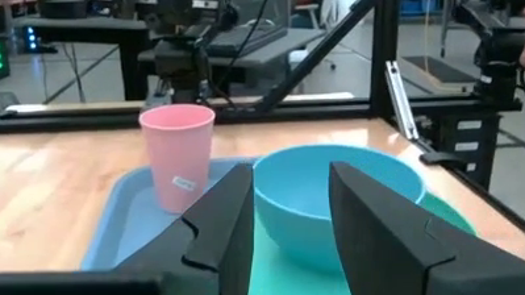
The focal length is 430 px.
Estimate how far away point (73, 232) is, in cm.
45.0
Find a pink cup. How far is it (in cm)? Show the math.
Pixel: (182, 165)
Edge pixels: (150, 158), (209, 158)
Size in pixels = 209 - 150 = 59 px
Real size ≈ 6.3 cm
Distance from the camera = focal length · real size / size in pixels = 430 · 6.3 / 59 = 45.9 cm
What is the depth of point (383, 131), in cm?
73.4
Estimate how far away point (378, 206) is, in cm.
7.9
